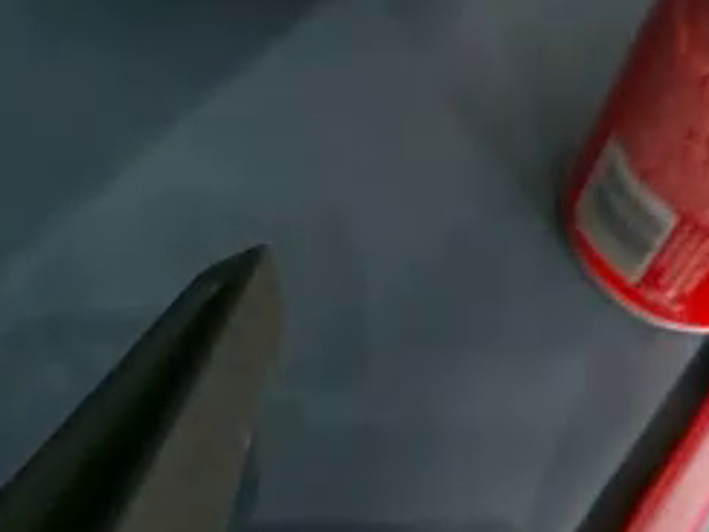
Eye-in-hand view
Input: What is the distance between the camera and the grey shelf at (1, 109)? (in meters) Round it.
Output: 0.25
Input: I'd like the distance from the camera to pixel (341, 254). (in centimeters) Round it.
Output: 23
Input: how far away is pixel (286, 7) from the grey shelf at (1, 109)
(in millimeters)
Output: 73
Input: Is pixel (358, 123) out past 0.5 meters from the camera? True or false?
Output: False
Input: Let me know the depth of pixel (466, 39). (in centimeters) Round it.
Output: 27
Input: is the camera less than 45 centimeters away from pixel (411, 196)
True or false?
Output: True
